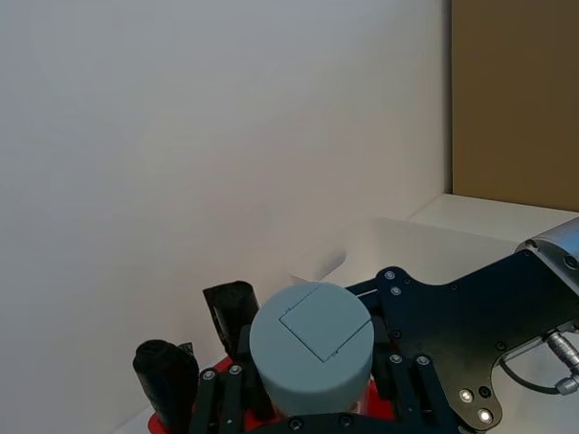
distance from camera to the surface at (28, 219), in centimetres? about 36.6 centimetres
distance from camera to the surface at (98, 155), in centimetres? about 39.9 centimetres
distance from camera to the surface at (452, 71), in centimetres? about 82.6 centimetres
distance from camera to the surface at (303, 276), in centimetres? about 54.4 centimetres
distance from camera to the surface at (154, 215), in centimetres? about 45.1 centimetres
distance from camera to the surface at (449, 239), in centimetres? about 53.1 centimetres
